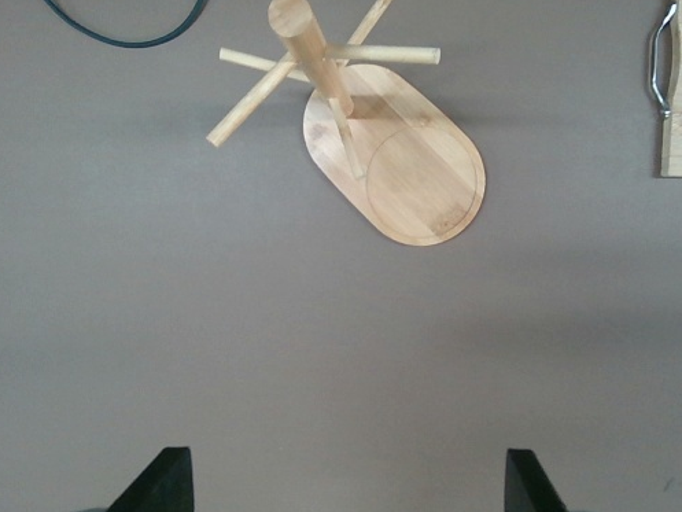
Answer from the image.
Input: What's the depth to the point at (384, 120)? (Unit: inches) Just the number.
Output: 22.5
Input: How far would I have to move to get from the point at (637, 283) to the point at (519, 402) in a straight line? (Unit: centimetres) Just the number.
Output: 18.9
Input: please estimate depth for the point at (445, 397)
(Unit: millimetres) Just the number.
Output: 601
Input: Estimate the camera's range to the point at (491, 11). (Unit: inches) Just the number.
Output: 22.1
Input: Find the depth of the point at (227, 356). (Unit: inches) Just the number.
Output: 24.5
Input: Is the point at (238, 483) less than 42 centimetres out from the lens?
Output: no
